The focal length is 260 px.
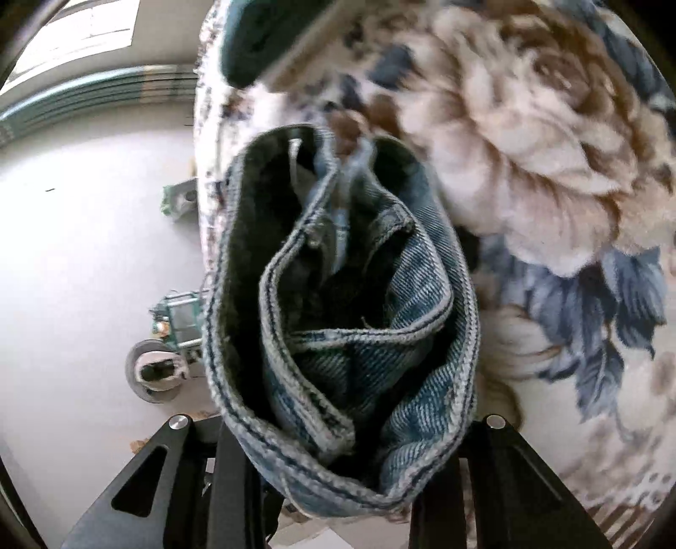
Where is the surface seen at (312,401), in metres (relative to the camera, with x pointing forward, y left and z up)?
(0.049, 0.005, -0.023)

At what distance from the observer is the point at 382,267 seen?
8.1 cm

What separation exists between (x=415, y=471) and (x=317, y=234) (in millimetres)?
61

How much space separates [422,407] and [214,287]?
5.7cm

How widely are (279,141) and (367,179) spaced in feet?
0.109

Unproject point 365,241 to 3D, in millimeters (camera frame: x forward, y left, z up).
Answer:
(82, -10, 15)

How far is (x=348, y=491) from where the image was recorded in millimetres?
40

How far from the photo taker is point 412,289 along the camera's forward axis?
0.071m

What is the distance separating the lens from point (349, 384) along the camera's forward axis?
0.190 feet

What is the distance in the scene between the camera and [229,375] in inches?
1.97

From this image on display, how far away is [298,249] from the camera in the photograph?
6.4 cm

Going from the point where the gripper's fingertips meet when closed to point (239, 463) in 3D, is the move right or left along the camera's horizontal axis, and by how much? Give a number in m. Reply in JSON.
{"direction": "left", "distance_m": 0.025}

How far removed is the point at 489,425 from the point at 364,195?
0.086 metres

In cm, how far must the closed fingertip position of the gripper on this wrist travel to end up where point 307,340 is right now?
7.9

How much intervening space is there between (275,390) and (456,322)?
48 millimetres

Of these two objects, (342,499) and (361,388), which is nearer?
(342,499)

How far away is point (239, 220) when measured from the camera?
0.066m

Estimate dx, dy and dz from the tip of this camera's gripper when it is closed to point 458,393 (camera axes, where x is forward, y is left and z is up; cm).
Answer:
(-7.7, -2.8, 1.2)

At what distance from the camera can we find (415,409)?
5.6 centimetres

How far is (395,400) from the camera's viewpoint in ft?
0.204

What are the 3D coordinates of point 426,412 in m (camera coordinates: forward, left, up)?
(0.054, -0.022, -0.030)

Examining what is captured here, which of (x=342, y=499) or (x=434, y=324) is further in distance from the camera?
(x=434, y=324)

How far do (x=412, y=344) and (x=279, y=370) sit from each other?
0.098 feet

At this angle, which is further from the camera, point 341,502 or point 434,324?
point 434,324
